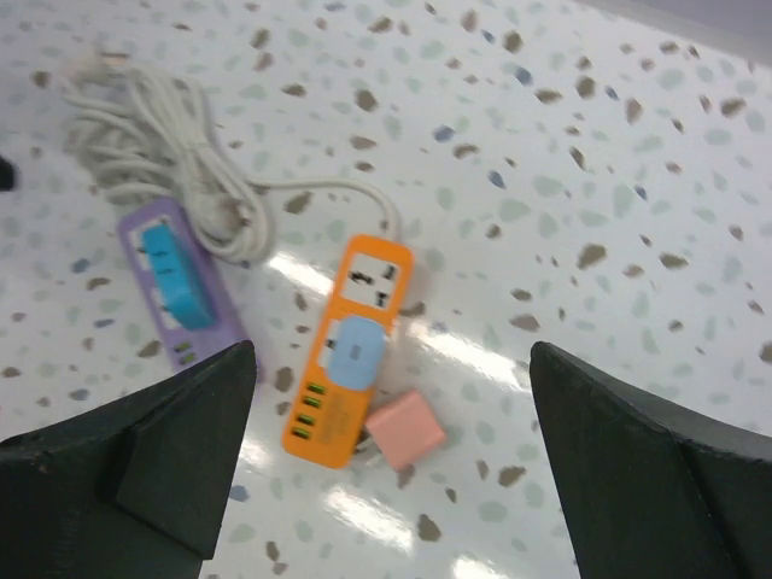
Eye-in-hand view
Q: Which way should the wrist camera pan, right or left, to bring the purple power strip at 188,346 to the middle of the image?
(a) left (b) right
A: a
Q: Should I tell a person facing the camera to turn to their left from the orange power strip at 322,428 to find the purple power strip at 188,346?
(a) yes (b) no
A: b
Q: Which way, right or left, should a helper shove the orange power strip at 322,428, as seen by the camera, so the gap between it and the gripper grows?
(a) right (b) left
A: b
